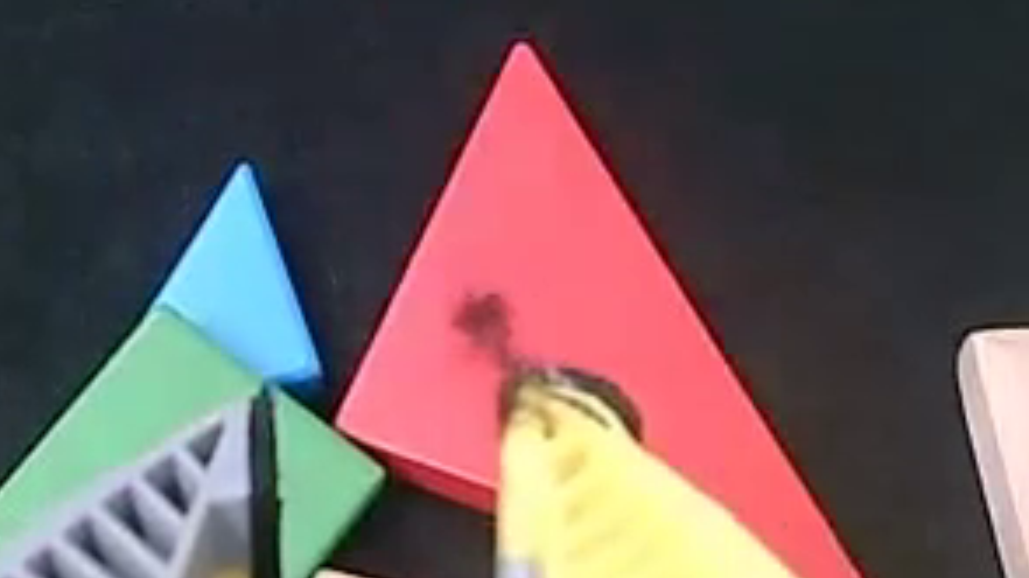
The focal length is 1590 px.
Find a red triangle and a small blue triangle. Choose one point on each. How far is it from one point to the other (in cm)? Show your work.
Red triangle: pixel (533, 229), depth ≈ 20.9 cm
Small blue triangle: pixel (229, 281), depth ≈ 20.7 cm
Offset across the image ≈ 4.0 cm
Depth offset = 20.9 − 20.7 = 0.2 cm
Total distance = √(offset across the image² + depth offset²) = √(4.0² + 0.2²) = 4.0 cm
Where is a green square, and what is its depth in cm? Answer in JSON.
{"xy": [166, 376], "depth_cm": 19.3}
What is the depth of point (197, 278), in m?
0.21
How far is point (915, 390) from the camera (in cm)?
20.2
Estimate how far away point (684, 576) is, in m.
0.10
